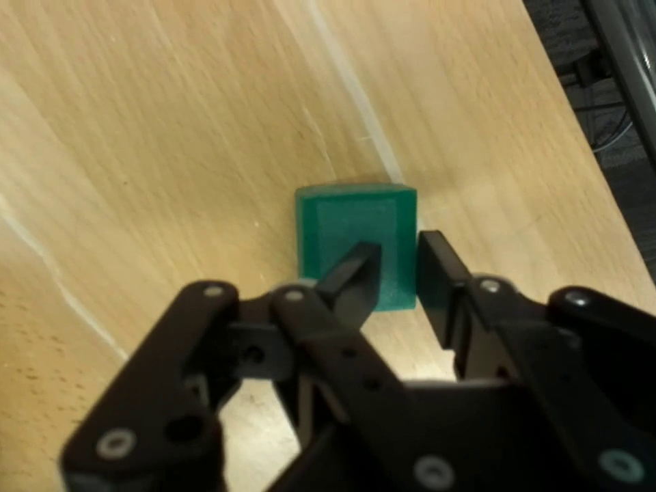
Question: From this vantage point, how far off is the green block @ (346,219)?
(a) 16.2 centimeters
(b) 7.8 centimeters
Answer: a

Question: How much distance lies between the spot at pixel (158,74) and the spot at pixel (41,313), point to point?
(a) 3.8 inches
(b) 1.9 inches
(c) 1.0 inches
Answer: a

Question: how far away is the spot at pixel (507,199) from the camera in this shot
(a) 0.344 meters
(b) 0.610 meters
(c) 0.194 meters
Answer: c

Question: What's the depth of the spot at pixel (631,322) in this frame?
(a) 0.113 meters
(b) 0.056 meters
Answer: a

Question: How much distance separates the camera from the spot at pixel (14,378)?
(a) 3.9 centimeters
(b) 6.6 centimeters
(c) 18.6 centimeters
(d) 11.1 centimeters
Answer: c

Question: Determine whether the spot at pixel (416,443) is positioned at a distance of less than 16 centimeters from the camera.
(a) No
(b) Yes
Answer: b

